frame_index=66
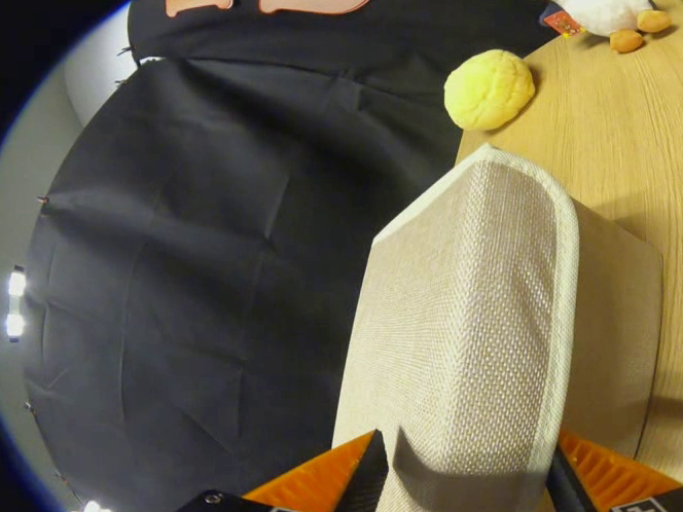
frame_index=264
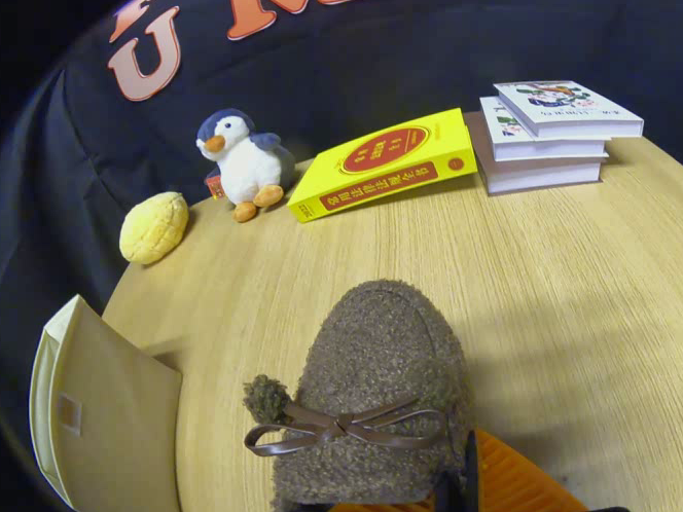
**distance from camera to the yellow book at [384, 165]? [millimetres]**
430

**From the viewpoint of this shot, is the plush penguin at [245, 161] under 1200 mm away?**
Yes

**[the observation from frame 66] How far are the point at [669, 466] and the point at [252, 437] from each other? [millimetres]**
940

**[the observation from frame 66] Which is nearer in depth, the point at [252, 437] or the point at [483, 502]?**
point at [483, 502]

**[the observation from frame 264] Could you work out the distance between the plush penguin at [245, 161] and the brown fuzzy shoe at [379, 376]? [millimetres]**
538

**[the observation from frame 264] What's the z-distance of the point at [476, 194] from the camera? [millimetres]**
403

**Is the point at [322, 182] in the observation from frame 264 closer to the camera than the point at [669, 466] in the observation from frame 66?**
No

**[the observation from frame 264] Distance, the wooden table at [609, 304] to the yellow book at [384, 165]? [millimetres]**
329

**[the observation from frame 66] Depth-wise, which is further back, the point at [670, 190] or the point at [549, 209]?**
point at [670, 190]

